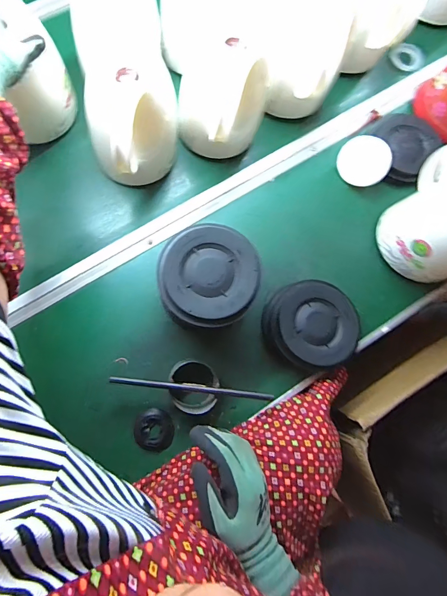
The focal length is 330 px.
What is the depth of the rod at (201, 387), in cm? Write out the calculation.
Edges: (109, 378), (274, 397)
True span ≈ 24.5 cm
Span in the image = √((274 - 109)² + (397 - 378)²) = 166 px
Distance from the camera = focal length · true span / span in the image = 330 · 24.5 / 166 = 48.7 cm
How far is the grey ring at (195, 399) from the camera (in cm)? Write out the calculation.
Edges: (194, 359), (194, 416)
True span ≈ 8.8 cm
Span in the image = 416 - 359 = 57 px
Distance from the camera = focal length · true span / span in the image = 330 · 8.8 / 57 = 50.9 cm
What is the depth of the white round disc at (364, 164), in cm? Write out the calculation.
Edges: (336, 161), (392, 161)
True span ≈ 10.5 cm
Span in the image = 392 - 336 = 56 px
Distance from the camera = focal length · true span / span in the image = 330 · 10.5 / 56 = 61.9 cm
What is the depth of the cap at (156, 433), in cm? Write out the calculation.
Edges: (154, 407), (154, 452)
True span ≈ 7.2 cm
Span in the image = 452 - 407 = 45 px
Distance from the camera = focal length · true span / span in the image = 330 · 7.2 / 45 = 52.8 cm
